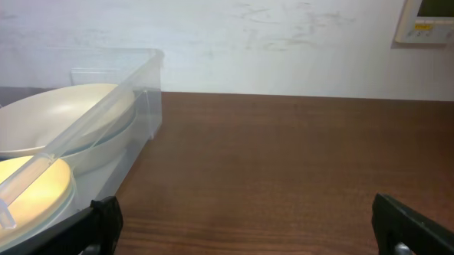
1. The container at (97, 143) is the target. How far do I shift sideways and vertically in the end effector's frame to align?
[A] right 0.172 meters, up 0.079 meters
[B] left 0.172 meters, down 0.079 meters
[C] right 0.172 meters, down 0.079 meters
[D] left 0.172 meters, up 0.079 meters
B
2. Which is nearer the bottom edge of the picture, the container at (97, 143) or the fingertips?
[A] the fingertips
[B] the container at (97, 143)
A
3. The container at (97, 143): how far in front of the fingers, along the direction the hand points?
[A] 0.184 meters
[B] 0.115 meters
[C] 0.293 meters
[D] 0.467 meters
A
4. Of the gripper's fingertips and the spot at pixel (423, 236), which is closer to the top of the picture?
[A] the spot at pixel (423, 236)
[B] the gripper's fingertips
B
